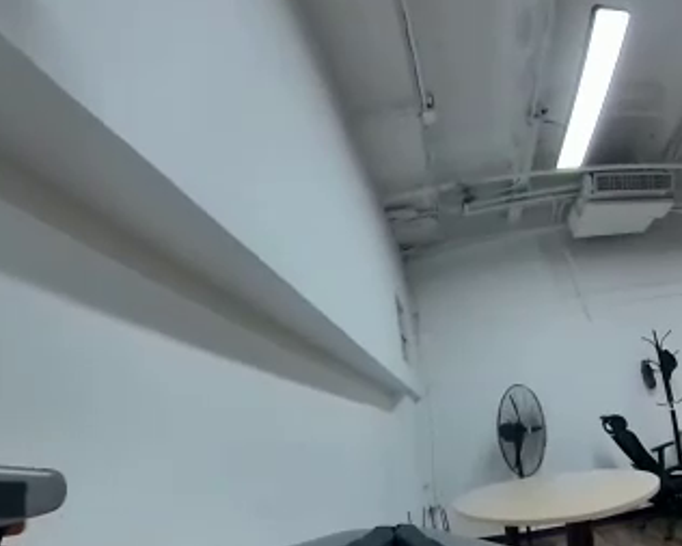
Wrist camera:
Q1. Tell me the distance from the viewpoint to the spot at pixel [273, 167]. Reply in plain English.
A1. The spot at pixel [273, 167] sits about 84.7 cm away.

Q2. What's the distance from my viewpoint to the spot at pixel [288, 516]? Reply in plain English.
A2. 73.4 cm from the camera.

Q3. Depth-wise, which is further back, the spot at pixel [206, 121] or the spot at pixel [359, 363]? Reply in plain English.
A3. My answer is the spot at pixel [359, 363].

